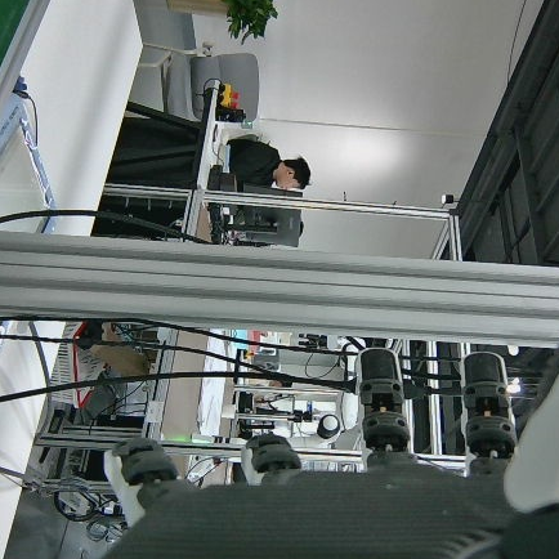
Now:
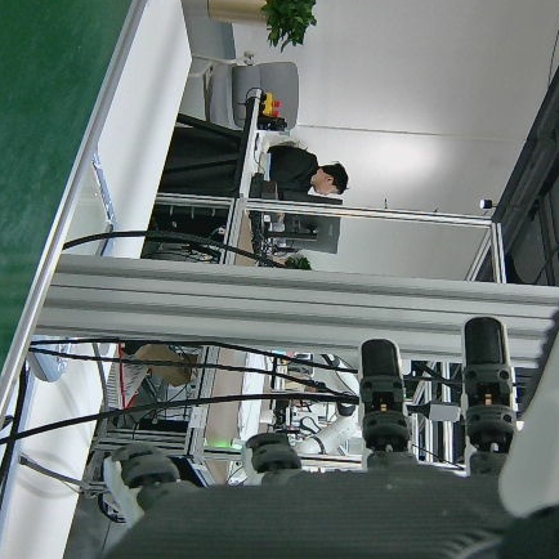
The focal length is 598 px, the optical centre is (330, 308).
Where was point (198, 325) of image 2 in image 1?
[120, 303]
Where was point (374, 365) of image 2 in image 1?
moved
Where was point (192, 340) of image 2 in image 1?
[114, 319]
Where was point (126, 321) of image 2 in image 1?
[45, 299]
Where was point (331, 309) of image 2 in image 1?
[257, 287]
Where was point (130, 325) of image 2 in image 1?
[49, 303]
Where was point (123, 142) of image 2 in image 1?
[65, 127]
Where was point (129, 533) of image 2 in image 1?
on the gripper
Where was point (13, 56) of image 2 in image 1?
out of view
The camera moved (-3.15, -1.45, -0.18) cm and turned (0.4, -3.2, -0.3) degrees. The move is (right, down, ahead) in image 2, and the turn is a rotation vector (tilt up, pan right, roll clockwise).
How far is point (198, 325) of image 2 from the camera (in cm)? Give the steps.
Same point in image 1: (120, 303)
Lens distortion: small
With the camera's turn undone = (120, 303) rotated by (-0.4, 3.2, 0.3) degrees = (157, 306)
Parallax in x = 157 - 198 = -41 px
Pixels from centre = 157 - 330 = -173 px
Depth = (focal length * move right - pixels from centre * move ahead) / parallax = (598 * (-3.15) - (-173) * (-0.18)) / (-41) = (-1883.7 - 31.14) / (-41) = -1914.84 / (-41) = 46.7 cm
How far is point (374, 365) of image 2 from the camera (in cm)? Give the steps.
Same point in image 1: it moved, so can't triangulate
Depth ~ 38.8 cm
